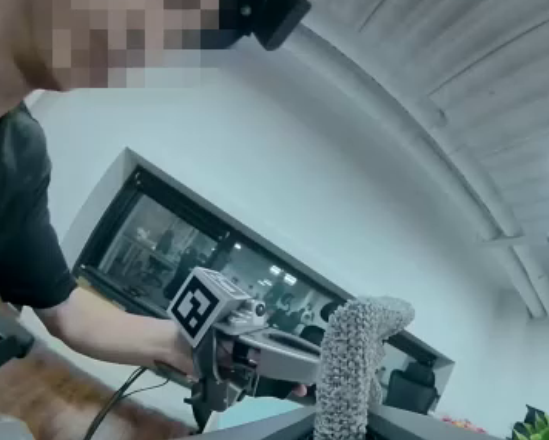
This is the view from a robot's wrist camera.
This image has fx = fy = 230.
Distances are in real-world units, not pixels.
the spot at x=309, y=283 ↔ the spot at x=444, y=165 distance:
1.6m
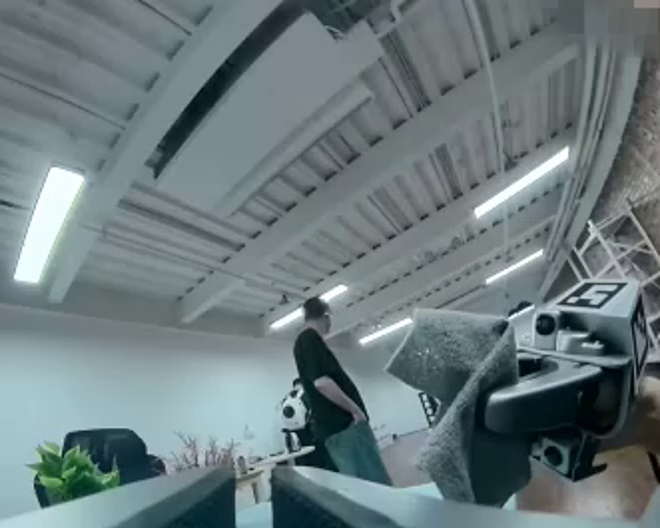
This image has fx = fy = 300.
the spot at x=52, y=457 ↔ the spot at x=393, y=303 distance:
5.9m
